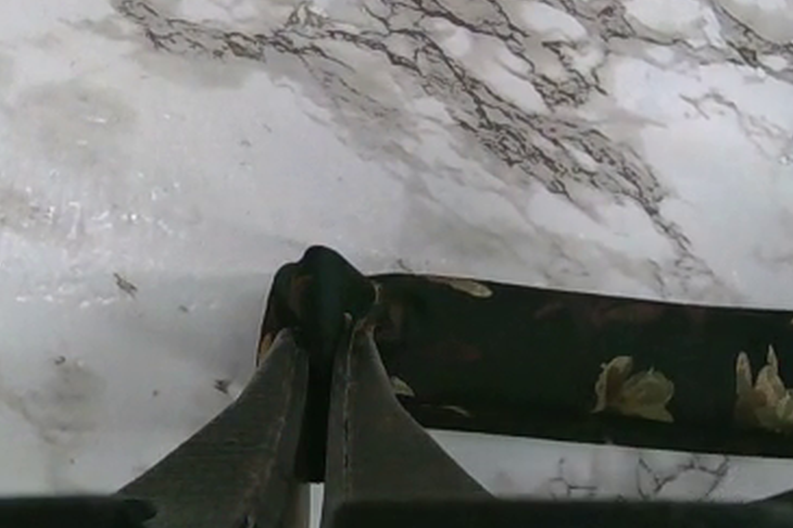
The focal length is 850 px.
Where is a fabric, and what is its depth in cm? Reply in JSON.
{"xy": [483, 357], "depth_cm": 21.5}
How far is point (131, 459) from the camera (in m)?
0.197
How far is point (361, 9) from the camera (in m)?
0.223
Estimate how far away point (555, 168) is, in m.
0.236
